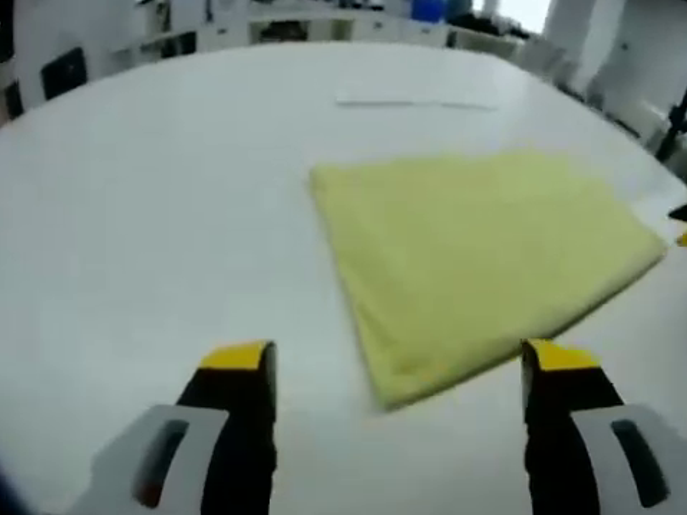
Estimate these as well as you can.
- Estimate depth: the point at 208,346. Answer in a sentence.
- It's 6.8 inches away.
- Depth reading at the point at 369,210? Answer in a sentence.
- It's roughly 10.1 inches from the lens.
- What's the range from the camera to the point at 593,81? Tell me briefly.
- Roughly 95.3 inches.
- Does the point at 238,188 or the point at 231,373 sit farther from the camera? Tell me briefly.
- Farther: the point at 238,188
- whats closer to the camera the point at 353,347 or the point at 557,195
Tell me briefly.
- The point at 353,347, I think.
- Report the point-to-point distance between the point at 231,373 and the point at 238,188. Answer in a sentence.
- It comes to 8.6 inches.
